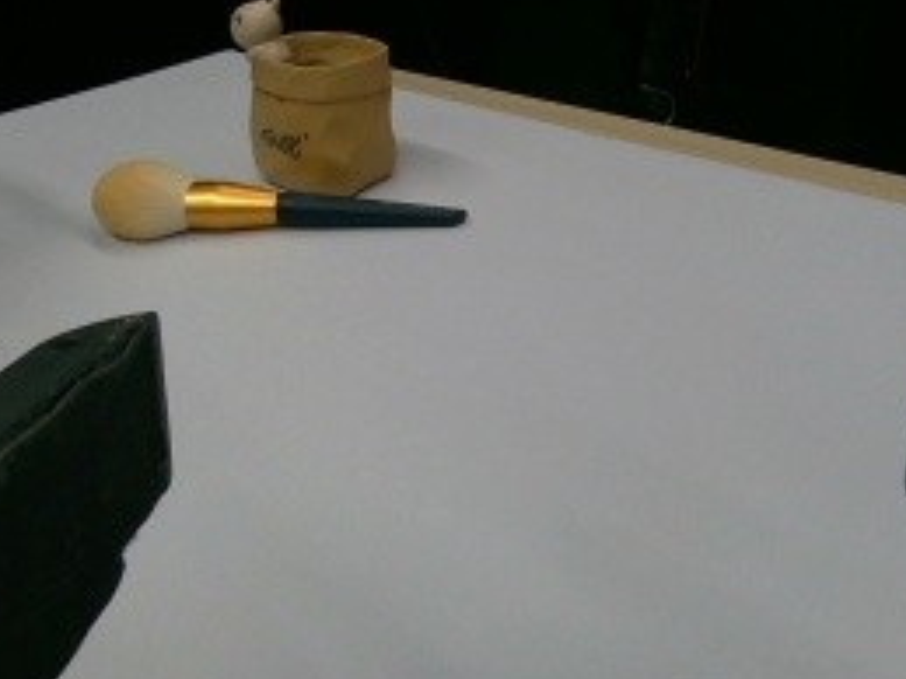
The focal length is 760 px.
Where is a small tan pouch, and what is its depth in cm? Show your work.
Location: (320, 71)
Edge pixels: (253, 113), (390, 113)
Size in the image = 390 − 253 = 137 px
True size ≈ 7.5 cm
Depth = focal length × true size / size in the image = 760 × 7.5 / 137 = 41.6 cm
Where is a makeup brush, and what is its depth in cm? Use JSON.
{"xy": [148, 201], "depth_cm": 38.3}
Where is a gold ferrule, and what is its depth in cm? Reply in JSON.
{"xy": [229, 204], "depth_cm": 39.4}
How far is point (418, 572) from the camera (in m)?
0.218
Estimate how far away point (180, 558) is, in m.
0.225
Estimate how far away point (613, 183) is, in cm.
43.9
